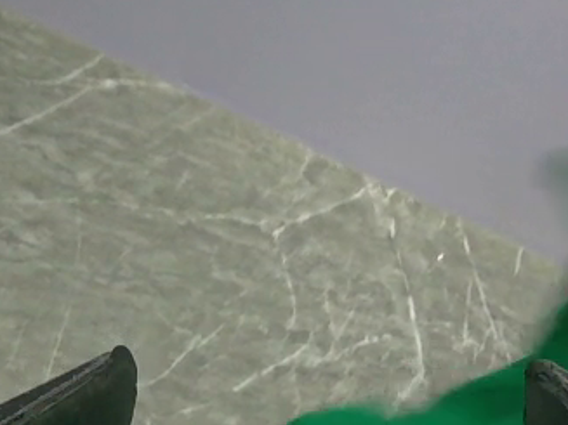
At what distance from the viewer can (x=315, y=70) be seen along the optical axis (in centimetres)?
70.1

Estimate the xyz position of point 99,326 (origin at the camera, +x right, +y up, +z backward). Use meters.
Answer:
(-0.125, -0.079, -0.472)

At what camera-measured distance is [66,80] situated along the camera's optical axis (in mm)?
655

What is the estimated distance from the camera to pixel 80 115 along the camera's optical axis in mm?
628

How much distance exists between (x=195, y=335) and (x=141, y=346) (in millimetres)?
42

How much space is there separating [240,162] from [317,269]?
0.14 metres

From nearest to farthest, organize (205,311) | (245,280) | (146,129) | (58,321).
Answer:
1. (58,321)
2. (205,311)
3. (245,280)
4. (146,129)

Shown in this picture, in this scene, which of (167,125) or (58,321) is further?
(167,125)

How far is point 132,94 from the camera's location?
26.85 inches

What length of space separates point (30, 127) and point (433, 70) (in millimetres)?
376

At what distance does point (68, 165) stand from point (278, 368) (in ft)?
0.78

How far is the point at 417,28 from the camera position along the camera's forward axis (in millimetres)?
664

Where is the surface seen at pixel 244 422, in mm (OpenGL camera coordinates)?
(-27, -145, -461)

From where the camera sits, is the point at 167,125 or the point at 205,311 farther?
the point at 167,125

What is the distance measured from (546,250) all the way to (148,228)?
1.612 ft

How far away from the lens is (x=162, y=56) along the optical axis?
711mm

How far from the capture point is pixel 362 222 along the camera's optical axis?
69.1cm

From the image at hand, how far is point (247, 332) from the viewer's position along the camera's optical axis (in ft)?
1.71

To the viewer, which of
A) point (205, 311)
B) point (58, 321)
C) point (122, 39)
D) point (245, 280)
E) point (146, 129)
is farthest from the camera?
point (122, 39)

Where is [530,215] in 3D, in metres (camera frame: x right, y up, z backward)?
(0.288, -0.004, -0.773)

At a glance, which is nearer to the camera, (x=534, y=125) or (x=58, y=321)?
(x=58, y=321)

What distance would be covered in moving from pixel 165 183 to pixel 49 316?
182 mm

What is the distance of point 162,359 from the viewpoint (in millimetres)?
473
